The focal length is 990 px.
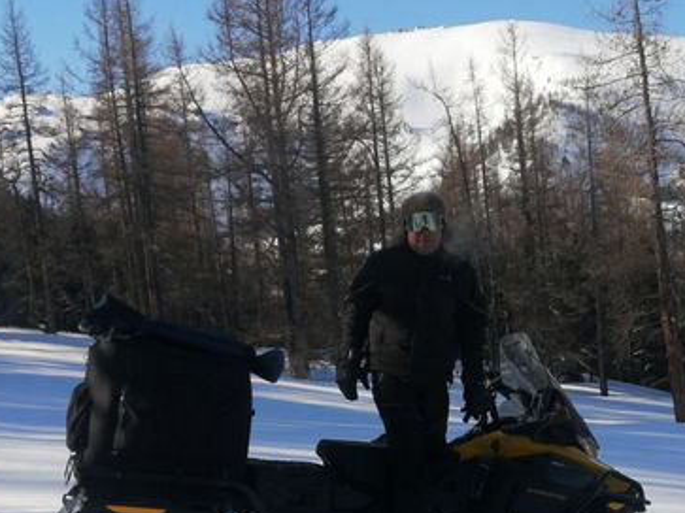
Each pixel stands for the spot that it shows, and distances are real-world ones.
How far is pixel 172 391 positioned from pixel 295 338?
21.2m

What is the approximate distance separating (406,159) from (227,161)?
1195 cm

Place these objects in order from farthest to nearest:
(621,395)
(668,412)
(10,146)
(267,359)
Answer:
(10,146)
(621,395)
(668,412)
(267,359)

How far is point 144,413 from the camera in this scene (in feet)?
12.5

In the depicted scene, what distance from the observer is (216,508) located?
3.91m

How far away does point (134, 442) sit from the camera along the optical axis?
3.78 m

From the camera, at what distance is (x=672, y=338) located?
2160cm

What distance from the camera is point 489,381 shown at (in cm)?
465

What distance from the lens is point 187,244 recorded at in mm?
40999

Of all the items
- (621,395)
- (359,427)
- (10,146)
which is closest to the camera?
(359,427)

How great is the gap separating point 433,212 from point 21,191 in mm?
45930

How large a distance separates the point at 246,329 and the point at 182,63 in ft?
29.8

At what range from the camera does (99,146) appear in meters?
39.2

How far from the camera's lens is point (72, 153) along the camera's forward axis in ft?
139

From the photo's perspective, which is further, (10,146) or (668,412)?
(10,146)

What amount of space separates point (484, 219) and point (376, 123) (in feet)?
16.6

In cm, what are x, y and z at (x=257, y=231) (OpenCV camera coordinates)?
(-217, -64, 2616)

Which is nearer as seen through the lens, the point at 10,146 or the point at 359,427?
the point at 359,427

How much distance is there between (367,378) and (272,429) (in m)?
8.49

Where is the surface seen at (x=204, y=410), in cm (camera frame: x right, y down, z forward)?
(-54, 60, 390)

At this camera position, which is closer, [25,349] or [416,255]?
[416,255]

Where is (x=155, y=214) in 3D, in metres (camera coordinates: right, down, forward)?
(-6.24, -1.38, 34.37)

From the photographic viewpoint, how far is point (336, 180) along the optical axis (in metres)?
26.2
